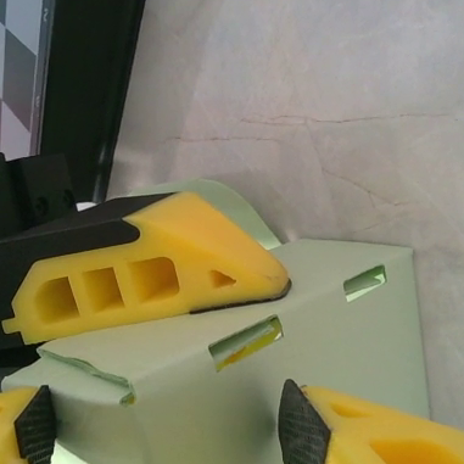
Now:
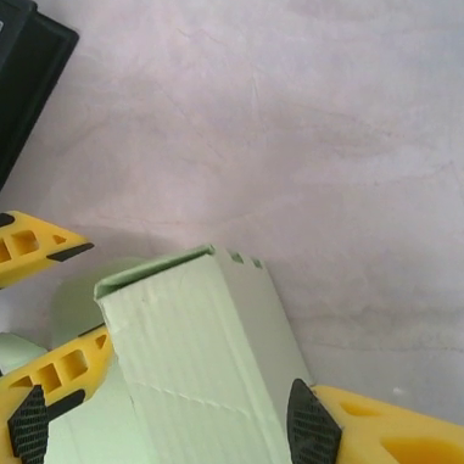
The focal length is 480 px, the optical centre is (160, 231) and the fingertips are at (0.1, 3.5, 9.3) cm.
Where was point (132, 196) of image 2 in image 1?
[287, 82]
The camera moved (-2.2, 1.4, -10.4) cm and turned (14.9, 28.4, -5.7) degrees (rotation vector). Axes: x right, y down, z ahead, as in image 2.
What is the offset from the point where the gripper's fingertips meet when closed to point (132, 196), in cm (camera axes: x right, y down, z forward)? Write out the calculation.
Match in image 1: (287, 82)
Lens distortion: small
Without the rotation = (287, 82) rotated by (-14.9, -28.4, 5.7) degrees = (50, 215)
Shift in x = 50 - 132 = -82 px
Pixels from centre = 50 - 160 = -110 px
Depth = (focal length × move right - pixels from centre × move ahead) / shift = (480 × (-2.2) - (-110) × (-10.4)) / (-82) = (-1056 - 1144) / (-82) = -2200 / (-82) = 26.8 cm
Right of the camera = (x - centre x) × depth / focal length = (132 - 160) × 26.8 / 480 = -1.6 cm
Down from the camera = (y - centre y) × depth / focal length = (196 - 231) × 26.8 / 480 = -2.0 cm
From the fingertips = (right, down, depth) - fingertips = (-1.6, -2.0, 26.8) - (0.1, 3.5, 9.3) = (-1.7, -5.5, 17.5) cm
Between the fingers? no
